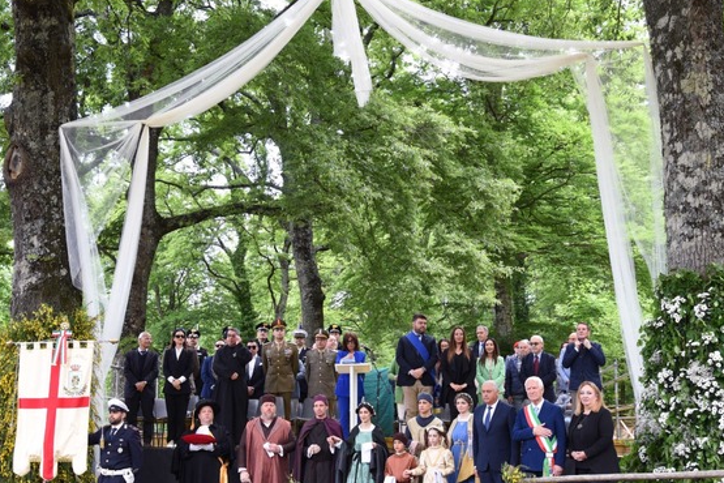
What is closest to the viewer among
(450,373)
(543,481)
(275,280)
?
(543,481)

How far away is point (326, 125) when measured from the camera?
14764 millimetres

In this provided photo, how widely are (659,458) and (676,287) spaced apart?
1493 millimetres

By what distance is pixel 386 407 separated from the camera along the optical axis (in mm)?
11209

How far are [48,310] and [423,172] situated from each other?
25.3ft

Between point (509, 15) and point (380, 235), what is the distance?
15.9 feet

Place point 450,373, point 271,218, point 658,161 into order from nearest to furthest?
point 658,161, point 450,373, point 271,218

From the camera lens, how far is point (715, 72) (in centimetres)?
807

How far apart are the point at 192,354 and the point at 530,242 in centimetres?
895

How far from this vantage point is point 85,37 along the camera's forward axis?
48.8ft

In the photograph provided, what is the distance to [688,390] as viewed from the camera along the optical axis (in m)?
7.59

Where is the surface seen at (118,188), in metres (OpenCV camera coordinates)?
(-2.44, -0.53, 8.94)

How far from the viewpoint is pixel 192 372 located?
36.1ft

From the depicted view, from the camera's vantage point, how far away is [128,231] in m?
8.70

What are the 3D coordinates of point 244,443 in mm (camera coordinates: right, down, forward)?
(-1223, 2099, 9247)

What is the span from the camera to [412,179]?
1521 centimetres

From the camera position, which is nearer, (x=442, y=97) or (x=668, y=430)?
(x=668, y=430)

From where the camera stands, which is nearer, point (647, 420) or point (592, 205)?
point (647, 420)

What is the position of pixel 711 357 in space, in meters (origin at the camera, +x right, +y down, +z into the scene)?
(2.91, 0.96, 7.46)

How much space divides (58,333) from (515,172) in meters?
11.2

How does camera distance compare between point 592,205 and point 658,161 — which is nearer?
point 658,161

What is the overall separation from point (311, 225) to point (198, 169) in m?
4.76

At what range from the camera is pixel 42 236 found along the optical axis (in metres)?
9.26
